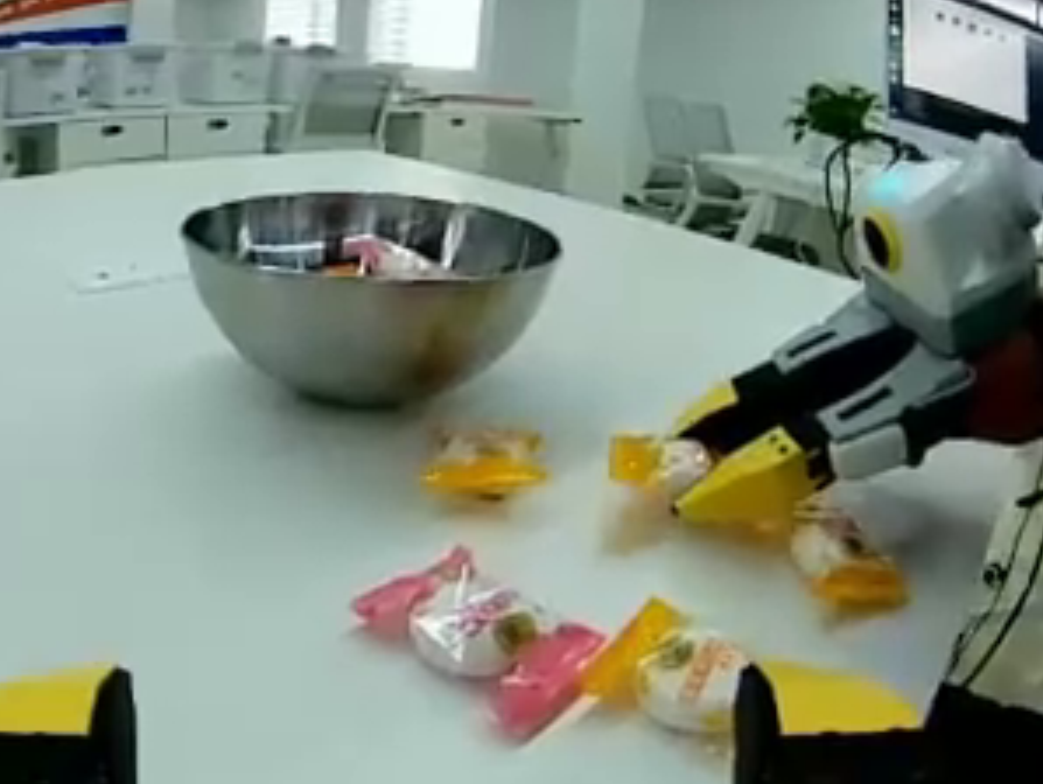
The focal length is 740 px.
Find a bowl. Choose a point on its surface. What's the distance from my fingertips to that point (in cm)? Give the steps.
Where the fingertips would meet: at (421, 609), depth ≈ 12.4 cm
Bowl: at (337, 337), depth ≈ 31.4 cm
Ahead = object depth - fingertip depth = 31.4 - 12.4 = 19.0 cm
Right of the fingertips ≈ -3.9 cm
Down from the fingertips ≈ -4.5 cm
Total distance = sqrt(ahead^2 + right^2 + down^2) = sqrt(19.0^2 + (-3.9)^2 + (-4.5)^2) = 19.9 cm
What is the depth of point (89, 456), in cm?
31.1
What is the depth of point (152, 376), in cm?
39.9
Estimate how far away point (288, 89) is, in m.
2.750
